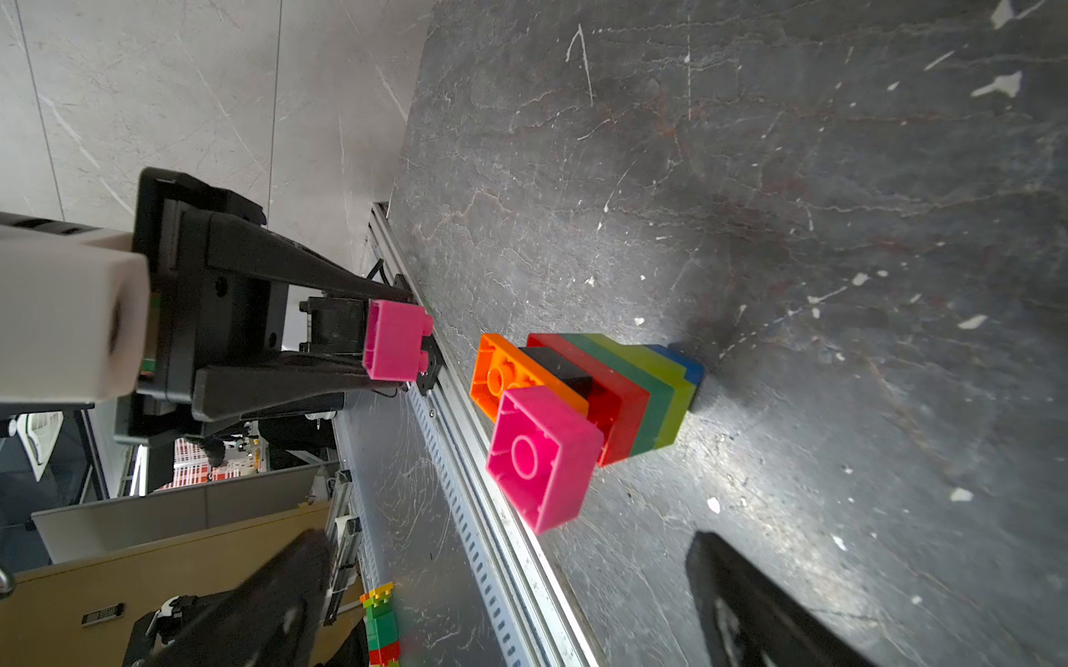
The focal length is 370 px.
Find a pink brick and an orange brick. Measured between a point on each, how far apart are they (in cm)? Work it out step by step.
Pink brick: pixel (547, 443), depth ≈ 12.5 cm
Orange brick: pixel (506, 369), depth ≈ 16.7 cm
Gap in the image plane ≈ 2.4 cm
Depth gap = 16.7 − 12.5 = 4.2 cm
Straight-line distance = √(gap in the image plane² + depth gap²) = √(2.4² + 4.2²) = 4.8 cm
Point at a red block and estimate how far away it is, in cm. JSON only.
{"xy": [617, 399], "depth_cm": 16.0}
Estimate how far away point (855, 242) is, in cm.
17.0
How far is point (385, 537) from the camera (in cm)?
69.2
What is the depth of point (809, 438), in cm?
18.4
